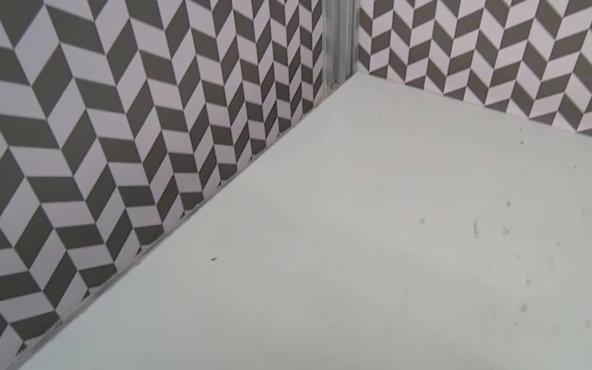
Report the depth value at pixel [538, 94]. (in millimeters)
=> 430 millimeters.
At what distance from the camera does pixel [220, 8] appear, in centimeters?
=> 36 centimeters.
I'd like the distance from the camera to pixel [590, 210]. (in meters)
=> 0.33 meters.
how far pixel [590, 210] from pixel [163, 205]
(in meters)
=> 0.36 meters.
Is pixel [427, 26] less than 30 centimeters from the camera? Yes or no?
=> No.
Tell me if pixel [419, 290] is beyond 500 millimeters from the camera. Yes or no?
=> No.
